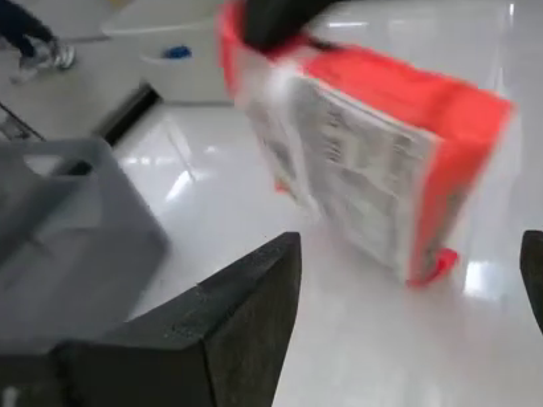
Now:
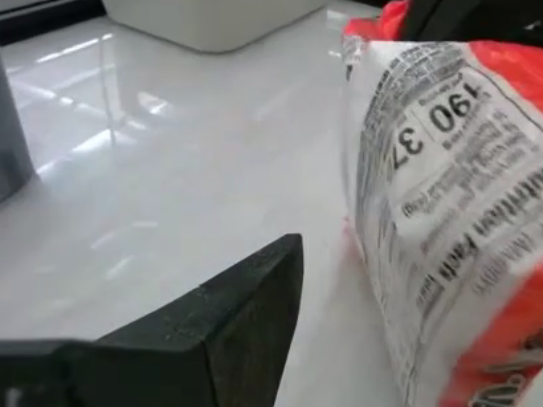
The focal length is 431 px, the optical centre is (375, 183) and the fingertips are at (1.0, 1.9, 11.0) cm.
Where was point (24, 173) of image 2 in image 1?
[162, 239]
